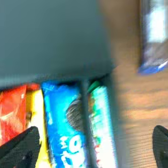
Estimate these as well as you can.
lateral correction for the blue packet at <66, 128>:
31mm to the left
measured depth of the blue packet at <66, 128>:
172mm
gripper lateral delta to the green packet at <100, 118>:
7mm to the right
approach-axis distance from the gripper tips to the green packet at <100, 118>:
81mm
